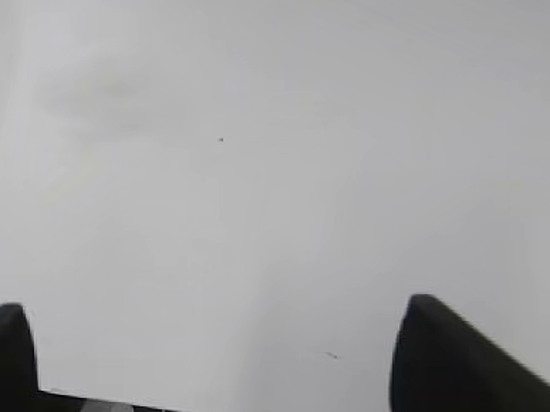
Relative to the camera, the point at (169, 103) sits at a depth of 12 inches.
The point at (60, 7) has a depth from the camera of 12 inches.
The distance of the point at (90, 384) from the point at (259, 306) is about 3 inches.
